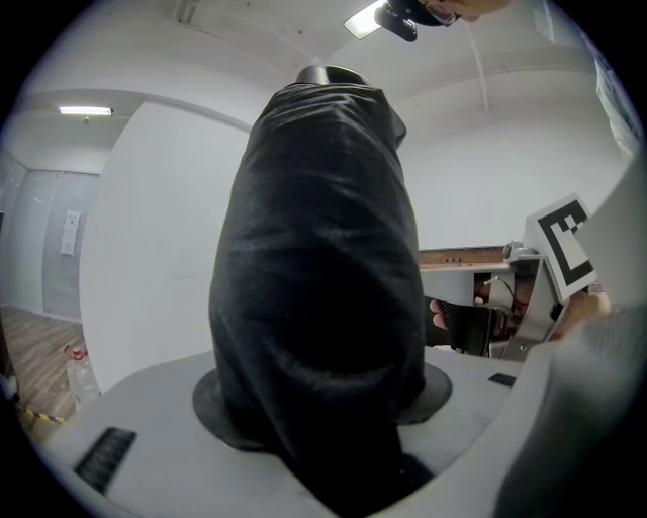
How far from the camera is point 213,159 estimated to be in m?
0.807

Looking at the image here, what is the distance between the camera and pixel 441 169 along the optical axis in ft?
4.606

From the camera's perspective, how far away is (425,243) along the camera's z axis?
150.8cm

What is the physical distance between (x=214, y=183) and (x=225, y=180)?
0.267 ft

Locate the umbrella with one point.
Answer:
[317, 274]

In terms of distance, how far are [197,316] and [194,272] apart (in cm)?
26.5

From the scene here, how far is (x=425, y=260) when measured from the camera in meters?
1.561

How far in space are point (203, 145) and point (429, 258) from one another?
2.311 m

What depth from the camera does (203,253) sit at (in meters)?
0.789

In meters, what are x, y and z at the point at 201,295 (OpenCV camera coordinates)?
(-0.739, 0.227, 0.764)

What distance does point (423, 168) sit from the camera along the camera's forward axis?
1559mm

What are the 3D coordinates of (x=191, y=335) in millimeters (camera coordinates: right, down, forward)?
(-797, 464, 688)

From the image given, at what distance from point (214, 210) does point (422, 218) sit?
6.453ft

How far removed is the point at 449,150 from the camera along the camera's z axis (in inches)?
52.18

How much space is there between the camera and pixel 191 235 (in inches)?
29.19
